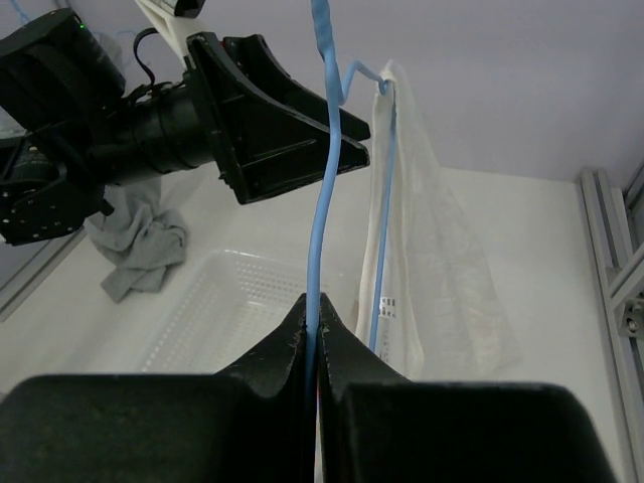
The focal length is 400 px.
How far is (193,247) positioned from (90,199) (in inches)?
21.07

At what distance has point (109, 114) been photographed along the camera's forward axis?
0.261 m

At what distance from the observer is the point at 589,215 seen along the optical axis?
0.706m

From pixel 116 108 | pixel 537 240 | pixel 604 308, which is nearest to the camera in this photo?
pixel 116 108

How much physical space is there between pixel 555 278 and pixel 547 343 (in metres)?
0.129

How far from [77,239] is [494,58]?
0.910 meters

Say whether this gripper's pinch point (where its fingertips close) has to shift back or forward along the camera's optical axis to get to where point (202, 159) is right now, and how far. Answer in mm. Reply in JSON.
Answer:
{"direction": "forward", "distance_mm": 127}

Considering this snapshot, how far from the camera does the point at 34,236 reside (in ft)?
0.964

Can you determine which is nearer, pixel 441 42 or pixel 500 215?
pixel 441 42

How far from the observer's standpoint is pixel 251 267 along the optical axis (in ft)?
2.116

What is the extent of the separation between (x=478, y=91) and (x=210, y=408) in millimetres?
808

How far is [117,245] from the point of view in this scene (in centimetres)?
70.3

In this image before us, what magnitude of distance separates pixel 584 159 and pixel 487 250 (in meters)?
0.275

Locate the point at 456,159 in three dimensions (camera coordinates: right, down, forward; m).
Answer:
(0.291, -0.185, 0.850)

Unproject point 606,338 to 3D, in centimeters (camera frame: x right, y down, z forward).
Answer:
(41.8, 13.8, 57.2)

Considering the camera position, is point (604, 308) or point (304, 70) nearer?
point (604, 308)

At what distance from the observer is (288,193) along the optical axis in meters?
0.875

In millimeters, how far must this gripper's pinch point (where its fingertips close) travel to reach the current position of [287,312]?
532

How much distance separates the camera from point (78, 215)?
0.287 meters

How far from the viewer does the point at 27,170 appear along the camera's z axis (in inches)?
10.46

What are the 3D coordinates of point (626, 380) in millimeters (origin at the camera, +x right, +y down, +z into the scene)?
(395, 176, 505)

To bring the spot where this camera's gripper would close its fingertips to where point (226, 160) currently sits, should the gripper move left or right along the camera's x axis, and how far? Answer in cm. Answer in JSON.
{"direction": "left", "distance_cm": 5.3}

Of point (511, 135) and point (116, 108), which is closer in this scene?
point (116, 108)

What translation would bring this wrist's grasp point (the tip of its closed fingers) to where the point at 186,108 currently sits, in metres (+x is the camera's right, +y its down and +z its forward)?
(-0.084, -0.108, 0.104)

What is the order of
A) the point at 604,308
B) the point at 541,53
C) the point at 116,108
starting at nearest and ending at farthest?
the point at 116,108, the point at 604,308, the point at 541,53

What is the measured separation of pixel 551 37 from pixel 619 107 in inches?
6.98

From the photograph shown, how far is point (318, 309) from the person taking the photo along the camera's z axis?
125 millimetres
